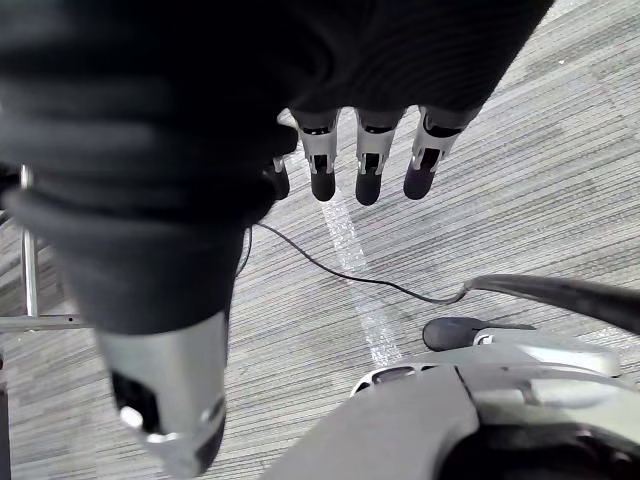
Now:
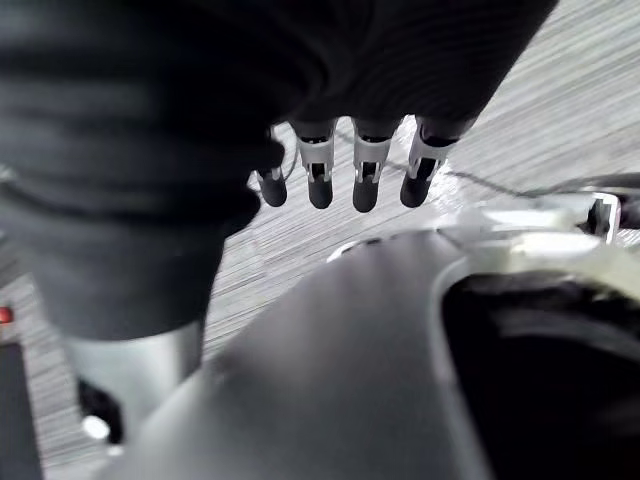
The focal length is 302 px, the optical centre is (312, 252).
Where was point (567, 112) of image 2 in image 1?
[445, 227]
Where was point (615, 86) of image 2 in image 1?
[487, 208]
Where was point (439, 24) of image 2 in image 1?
on the gripper
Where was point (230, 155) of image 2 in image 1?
on the gripper
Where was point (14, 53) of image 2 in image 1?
on the gripper
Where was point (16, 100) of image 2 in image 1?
on the gripper
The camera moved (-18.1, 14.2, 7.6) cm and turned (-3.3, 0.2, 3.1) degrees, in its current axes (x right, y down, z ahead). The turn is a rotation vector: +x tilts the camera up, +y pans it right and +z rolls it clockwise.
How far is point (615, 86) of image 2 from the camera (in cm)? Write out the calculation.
In image 1: (487, 208)
Lens distortion: too large to triangulate
Estimated depth ≈ 48.7 cm
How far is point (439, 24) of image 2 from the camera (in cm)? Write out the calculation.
In image 1: it moves with the camera, so can't triangulate
Estimated depth ≈ 5.6 cm
